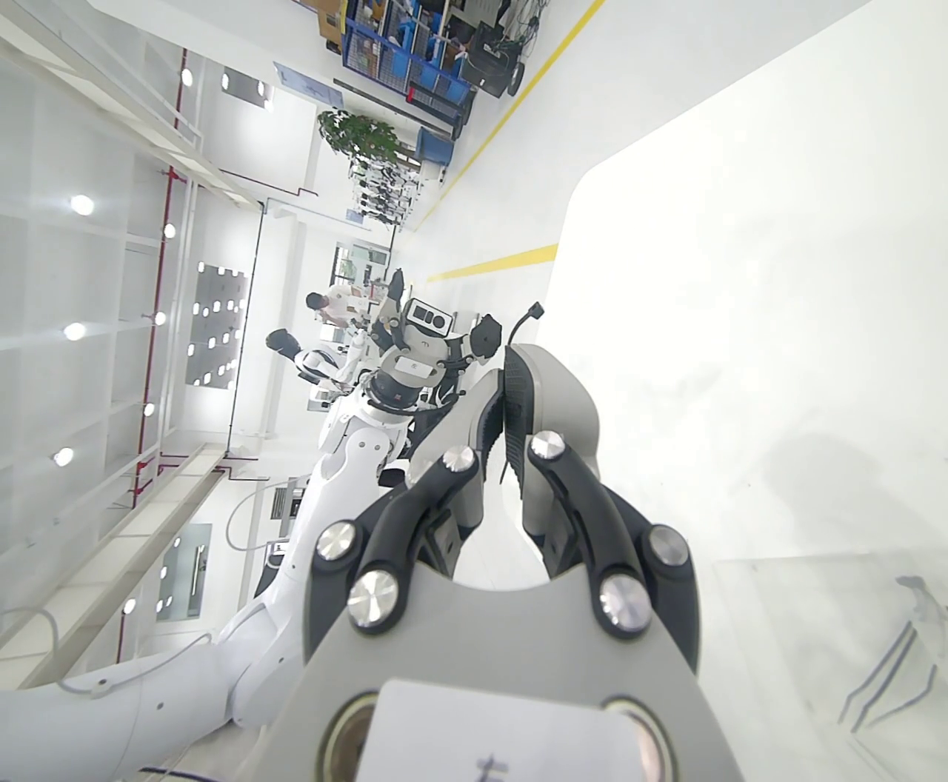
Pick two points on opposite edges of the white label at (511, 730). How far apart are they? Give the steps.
True size ~ 3.5 cm
Opposite edges: (369, 730), (636, 730)
Size in the image = 636 - 369 = 267 px
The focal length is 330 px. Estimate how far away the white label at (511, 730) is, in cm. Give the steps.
Distance from the camera = focal length * true size / size in the image = 330 * 3.5 / 267 = 4.3 cm
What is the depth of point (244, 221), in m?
6.039
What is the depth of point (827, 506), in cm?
20.9
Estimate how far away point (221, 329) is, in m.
6.140
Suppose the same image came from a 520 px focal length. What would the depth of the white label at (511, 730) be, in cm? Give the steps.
Distance from the camera = focal length * true size / size in the image = 520 * 3.5 / 267 = 6.8 cm
